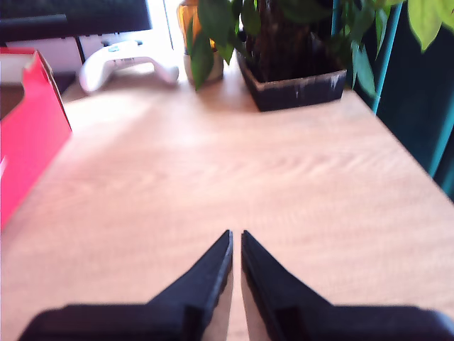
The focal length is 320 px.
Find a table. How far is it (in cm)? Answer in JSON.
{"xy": [284, 178], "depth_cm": 33.4}
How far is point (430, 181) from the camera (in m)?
0.314
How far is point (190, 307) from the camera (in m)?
0.060
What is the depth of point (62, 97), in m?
0.513
